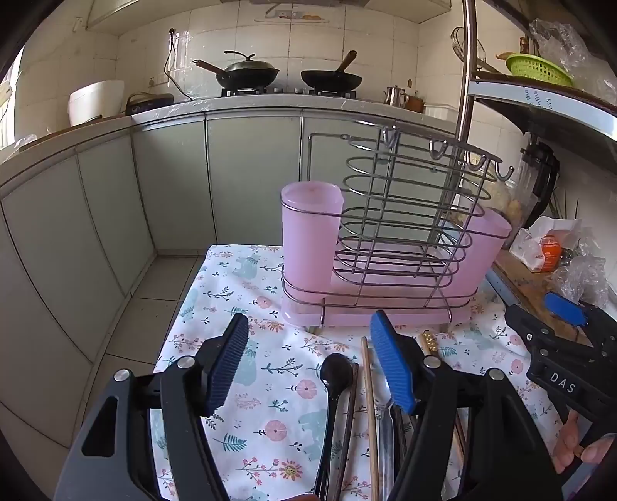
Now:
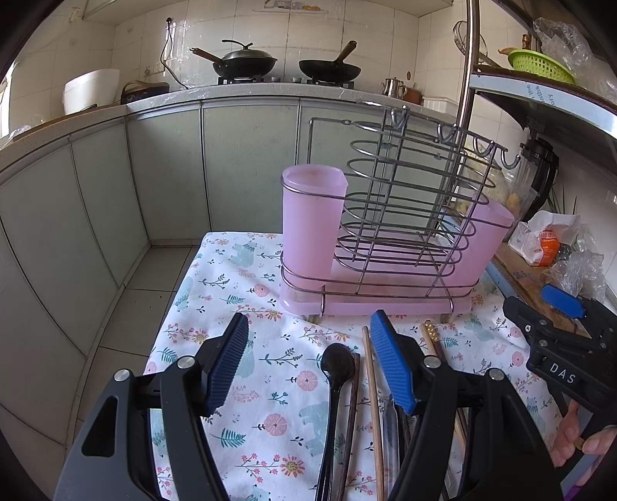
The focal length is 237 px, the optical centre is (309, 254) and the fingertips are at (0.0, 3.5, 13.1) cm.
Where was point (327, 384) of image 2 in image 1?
[326, 392]
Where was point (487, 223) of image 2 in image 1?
[483, 234]
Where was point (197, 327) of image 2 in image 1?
[202, 338]
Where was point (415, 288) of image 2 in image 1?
[414, 299]
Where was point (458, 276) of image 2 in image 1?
[456, 287]
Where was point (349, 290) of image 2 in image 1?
[349, 302]
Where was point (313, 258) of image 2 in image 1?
[312, 272]
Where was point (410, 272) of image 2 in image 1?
[408, 284]
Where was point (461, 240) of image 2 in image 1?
[458, 252]
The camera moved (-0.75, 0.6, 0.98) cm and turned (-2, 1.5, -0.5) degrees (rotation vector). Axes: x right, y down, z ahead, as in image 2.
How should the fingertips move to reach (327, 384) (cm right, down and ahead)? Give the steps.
Same point in image 1: (326, 392)
Lens distortion: too large to triangulate
Estimated depth: about 21.2 cm
Right of the camera: about 1.8 cm
Down from the camera: about 13.0 cm
Offset = (right, down, depth) - fingertips = (1.8, 13.0, 21.2) - (0.0, 3.5, 13.1) = (1.8, 9.5, 8.1) cm
Is that point where the fingertips would close? no
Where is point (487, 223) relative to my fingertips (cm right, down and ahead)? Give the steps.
Same point in image 1: (483, 234)
Lens distortion: too large to triangulate
Estimated depth: about 20.1 cm
Right of the camera: about 19.3 cm
Down from the camera: about -3.4 cm
Offset = (right, down, depth) - fingertips = (19.3, -3.4, 20.1) - (0.0, 3.5, 13.1) = (19.3, -6.9, 7.0) cm
Is that point where the fingertips would close? no
